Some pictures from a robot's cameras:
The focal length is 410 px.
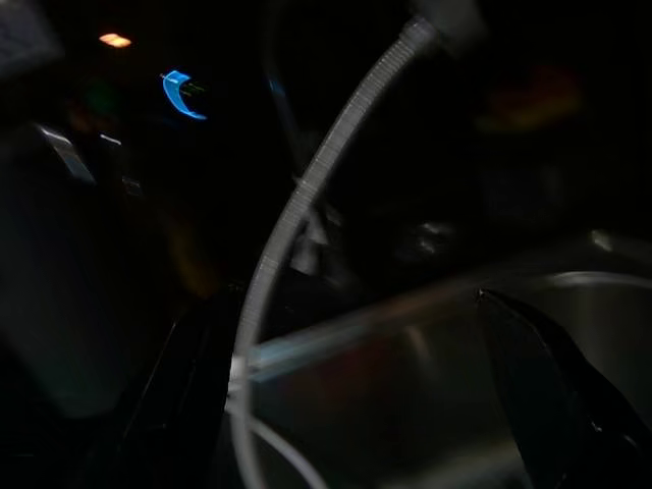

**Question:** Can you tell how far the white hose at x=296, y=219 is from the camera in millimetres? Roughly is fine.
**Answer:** 298 millimeters

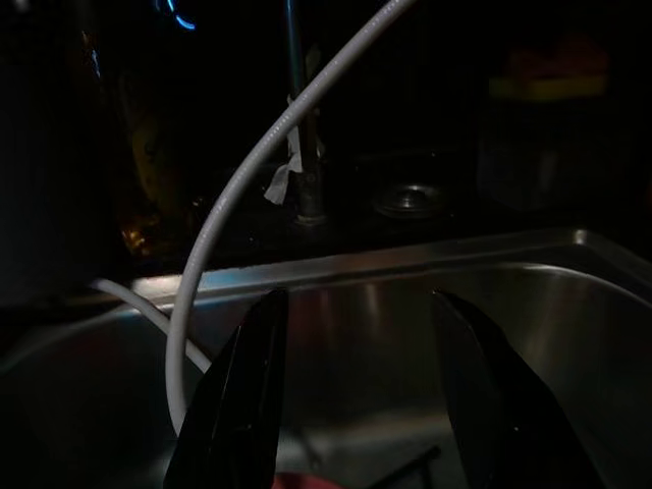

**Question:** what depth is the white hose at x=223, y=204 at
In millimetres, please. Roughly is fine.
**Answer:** 256 millimeters

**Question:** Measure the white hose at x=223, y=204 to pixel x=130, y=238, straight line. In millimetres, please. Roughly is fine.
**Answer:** 166 millimeters

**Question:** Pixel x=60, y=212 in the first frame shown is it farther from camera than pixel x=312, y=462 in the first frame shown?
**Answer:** no

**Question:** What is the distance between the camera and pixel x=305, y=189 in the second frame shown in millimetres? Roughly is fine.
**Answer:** 376 millimeters

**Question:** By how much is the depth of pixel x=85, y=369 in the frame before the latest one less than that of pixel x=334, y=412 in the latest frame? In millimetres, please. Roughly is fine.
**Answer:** 69 millimeters

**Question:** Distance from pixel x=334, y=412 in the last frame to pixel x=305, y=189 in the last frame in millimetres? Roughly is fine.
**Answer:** 224 millimeters

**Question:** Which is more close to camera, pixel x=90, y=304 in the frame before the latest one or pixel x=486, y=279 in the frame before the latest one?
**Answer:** pixel x=90, y=304 in the frame before the latest one

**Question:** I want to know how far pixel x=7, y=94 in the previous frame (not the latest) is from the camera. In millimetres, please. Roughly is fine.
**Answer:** 397 millimeters

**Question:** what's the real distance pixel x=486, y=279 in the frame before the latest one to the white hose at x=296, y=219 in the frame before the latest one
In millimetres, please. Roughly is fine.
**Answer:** 211 millimeters

